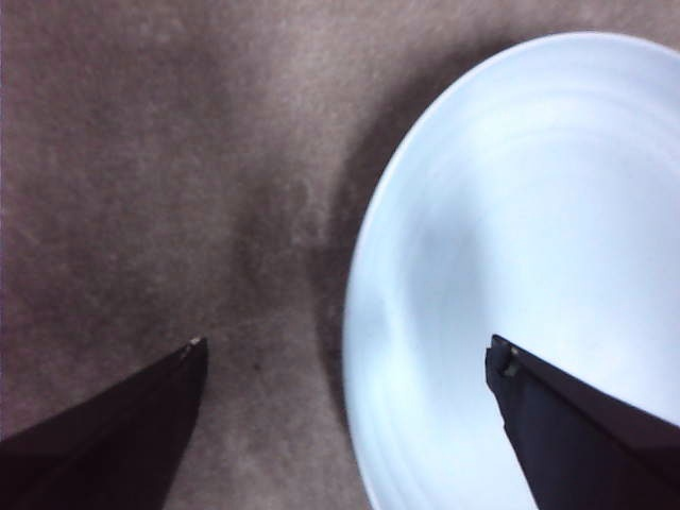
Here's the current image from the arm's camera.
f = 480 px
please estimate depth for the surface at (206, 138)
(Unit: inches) It's 6.1 in away.
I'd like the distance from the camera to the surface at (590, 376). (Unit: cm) About 18.3 cm from the camera.
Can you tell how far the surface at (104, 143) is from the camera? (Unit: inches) Maybe 5.8 in.
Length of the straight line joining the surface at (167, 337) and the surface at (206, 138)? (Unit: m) 0.064 m
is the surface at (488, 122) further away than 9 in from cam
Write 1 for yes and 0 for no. 0
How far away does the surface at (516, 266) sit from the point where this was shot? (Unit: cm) I'd estimate 17.9 cm.
